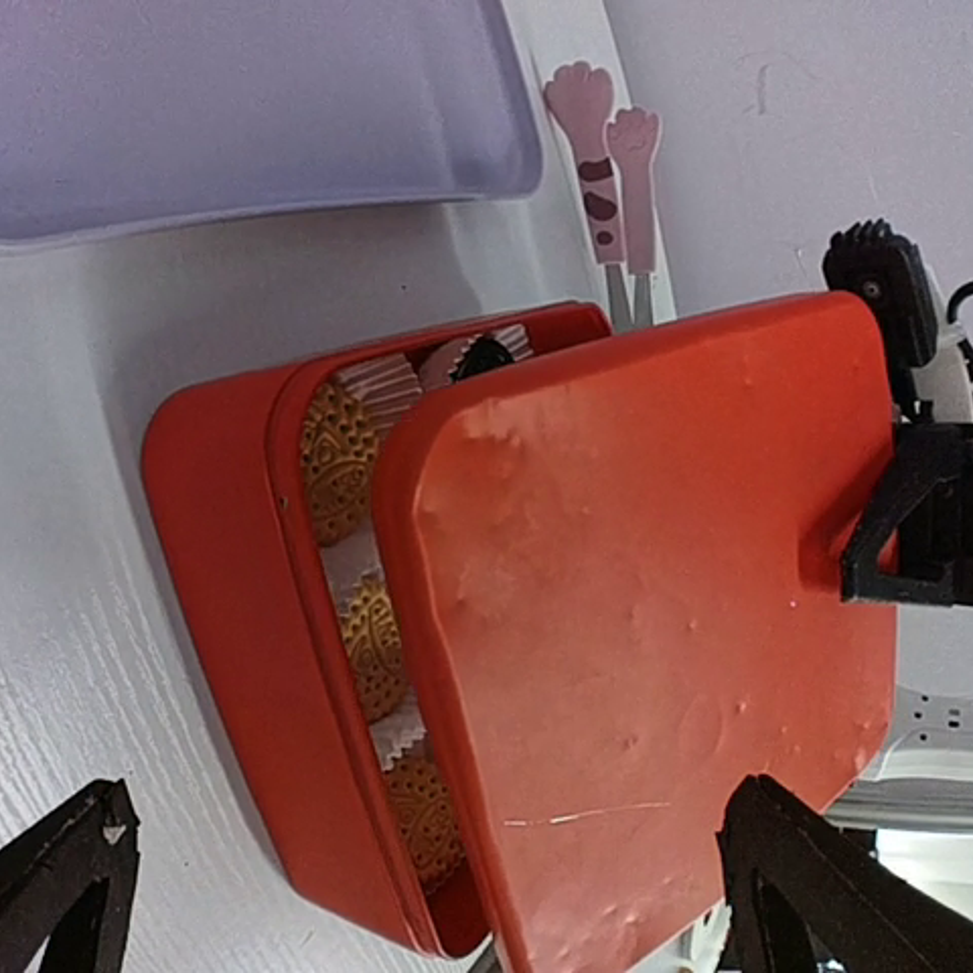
| the golden cookie at 339,440 left or right of hand | left |
| hand move to the orange lid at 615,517 | 40 mm to the right, 16 mm up and 67 mm forward |
| forward fingertip travel left to the golden cookie at 339,440 | 132 mm |
| wrist image vertical delta from the gripper axis to the golden cookie at 339,440 | 7 mm up |
